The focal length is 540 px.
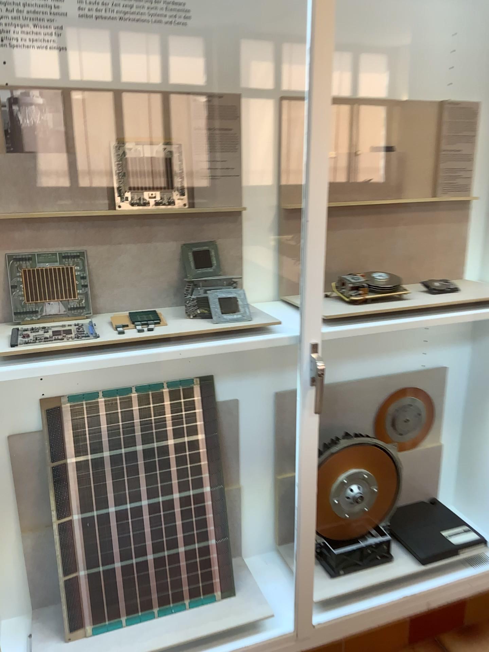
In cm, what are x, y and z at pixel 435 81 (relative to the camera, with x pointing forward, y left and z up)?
(175, -62, 76)

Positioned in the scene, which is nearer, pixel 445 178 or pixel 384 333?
pixel 445 178

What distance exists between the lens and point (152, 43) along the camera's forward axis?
4.72 feet

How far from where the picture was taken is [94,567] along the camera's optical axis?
1628mm

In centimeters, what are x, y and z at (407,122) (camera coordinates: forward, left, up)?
(175, -53, 63)

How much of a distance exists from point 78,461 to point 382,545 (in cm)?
107

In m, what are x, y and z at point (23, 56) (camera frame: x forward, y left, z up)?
(1.36, 0.55, 0.66)

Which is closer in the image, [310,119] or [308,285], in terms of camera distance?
[310,119]

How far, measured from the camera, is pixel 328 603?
179 cm

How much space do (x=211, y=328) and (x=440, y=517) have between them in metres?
1.29

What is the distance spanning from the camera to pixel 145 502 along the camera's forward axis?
1.68 m

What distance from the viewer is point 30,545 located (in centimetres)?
168

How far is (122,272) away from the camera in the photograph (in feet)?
5.10

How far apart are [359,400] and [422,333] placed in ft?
1.12

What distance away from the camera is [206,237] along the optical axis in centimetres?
161

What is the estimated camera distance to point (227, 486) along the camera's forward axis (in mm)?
1819

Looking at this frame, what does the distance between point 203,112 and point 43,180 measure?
48cm

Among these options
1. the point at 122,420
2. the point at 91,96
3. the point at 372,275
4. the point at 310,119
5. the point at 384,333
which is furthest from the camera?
the point at 384,333

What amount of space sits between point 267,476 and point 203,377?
1.52 feet

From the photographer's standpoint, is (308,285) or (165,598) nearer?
(308,285)

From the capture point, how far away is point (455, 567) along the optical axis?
1.92 meters

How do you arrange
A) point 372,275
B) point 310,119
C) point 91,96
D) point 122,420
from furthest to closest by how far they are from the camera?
1. point 372,275
2. point 122,420
3. point 91,96
4. point 310,119

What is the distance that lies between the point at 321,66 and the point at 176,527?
1385 mm
